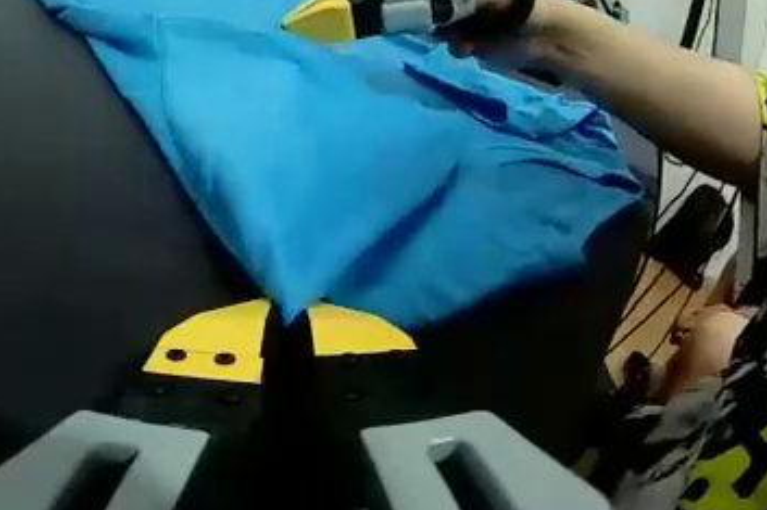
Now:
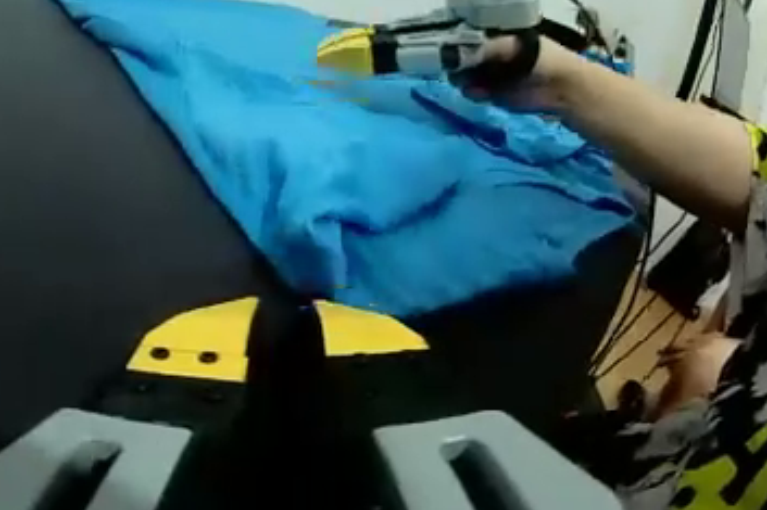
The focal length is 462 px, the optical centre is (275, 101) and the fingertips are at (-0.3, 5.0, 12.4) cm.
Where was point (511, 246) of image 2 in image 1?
[518, 235]
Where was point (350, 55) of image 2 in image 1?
[329, 18]
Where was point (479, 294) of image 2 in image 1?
[486, 292]
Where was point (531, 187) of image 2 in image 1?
[534, 164]
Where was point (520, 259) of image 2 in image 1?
[528, 250]
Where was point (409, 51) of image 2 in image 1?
[395, 6]
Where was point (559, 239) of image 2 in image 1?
[567, 223]
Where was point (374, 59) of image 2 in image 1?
[356, 21]
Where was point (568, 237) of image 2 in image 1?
[576, 220]
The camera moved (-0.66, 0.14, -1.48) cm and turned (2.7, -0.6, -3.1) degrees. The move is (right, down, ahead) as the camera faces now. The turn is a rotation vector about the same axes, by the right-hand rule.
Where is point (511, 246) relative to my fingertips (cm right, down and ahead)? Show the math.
Same point in image 1: (518, 235)
Lens distortion: too large to triangulate
Estimated depth ≈ 19.0 cm
Right of the camera ≈ 11.1 cm
Down from the camera ≈ 6.9 cm
From the fingertips = (right, down, depth) − fingertips = (11.1, 6.9, 19.0) − (-0.3, 5.0, 12.4) = (11.4, 1.9, 6.6) cm
Between the fingers? no
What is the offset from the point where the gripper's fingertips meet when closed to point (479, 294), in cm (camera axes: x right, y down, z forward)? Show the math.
Same point in image 1: (486, 292)
Lens distortion: too large to triangulate
Estimated depth ≈ 15.9 cm
Right of the camera ≈ 8.1 cm
Down from the camera ≈ 7.7 cm
From the fingertips = (right, down, depth) − fingertips = (8.1, 7.7, 15.9) − (-0.3, 5.0, 12.4) = (8.4, 2.7, 3.5) cm
Between the fingers? no
